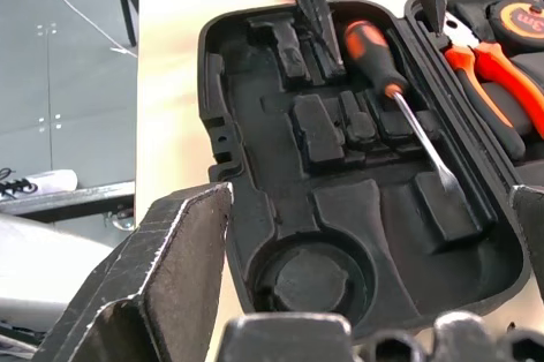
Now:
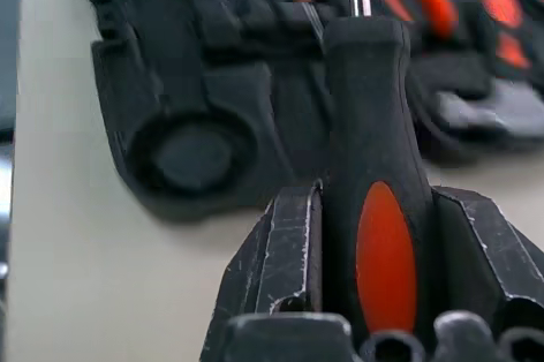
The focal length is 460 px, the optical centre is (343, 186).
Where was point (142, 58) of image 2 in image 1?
[253, 178]
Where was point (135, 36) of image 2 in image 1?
[246, 156]
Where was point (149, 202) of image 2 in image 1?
hidden
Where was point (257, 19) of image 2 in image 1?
[358, 129]
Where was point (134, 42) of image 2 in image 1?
[246, 162]
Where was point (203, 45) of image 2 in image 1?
[309, 161]
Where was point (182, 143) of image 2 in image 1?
[297, 268]
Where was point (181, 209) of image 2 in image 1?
hidden
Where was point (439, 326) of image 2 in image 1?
on the gripper
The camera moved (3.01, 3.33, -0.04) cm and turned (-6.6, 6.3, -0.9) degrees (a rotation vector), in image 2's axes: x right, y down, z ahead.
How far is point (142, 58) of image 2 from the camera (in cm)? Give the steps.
Same point in image 1: (253, 178)
Lens distortion: small
Without the rotation = (253, 178) rotated by (6.6, -6.3, 0.9) degrees = (199, 122)
Disparity in y = 122 − 58 = 64 px
Pixels from centre = 122 − 186 = -64 px
Depth = (focal length × move down − pixels from centre × move ahead) ÷ disparity = (460 × 3.33 − (-64) × (-0.04)) ÷ 64 = (1531.8 − 2.56) ÷ 64 = 1529.24 ÷ 64 = 23.9 cm
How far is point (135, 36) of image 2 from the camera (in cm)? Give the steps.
Same point in image 1: (246, 156)
Lens distortion: small
Without the rotation = (246, 156) rotated by (6.6, -6.3, 0.9) degrees = (191, 98)
Disparity in y = 98 − 36 = 62 px
Pixels from centre = 98 − 186 = -88 px
Depth = (focal length × move down − pixels from centre × move ahead) ÷ disparity = (460 × 3.33 − (-88) × (-0.04)) ÷ 62 = (1531.8 − 3.52) ÷ 62 = 1528.28 ÷ 62 = 24.6 cm
